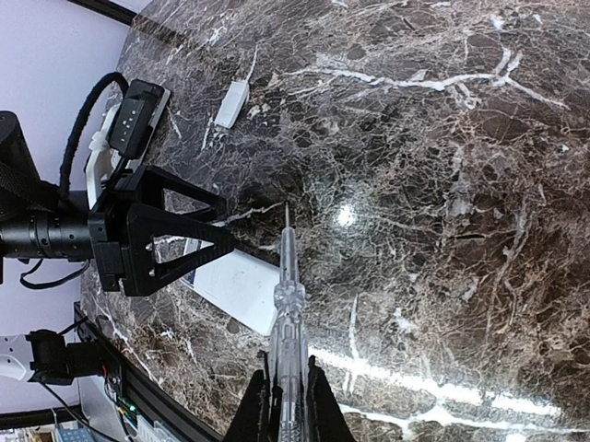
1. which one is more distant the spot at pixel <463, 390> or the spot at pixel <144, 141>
spot at pixel <144, 141>
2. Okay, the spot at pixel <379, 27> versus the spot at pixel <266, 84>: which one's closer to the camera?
spot at pixel <379, 27>
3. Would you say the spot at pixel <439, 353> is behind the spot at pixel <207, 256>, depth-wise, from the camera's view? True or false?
false
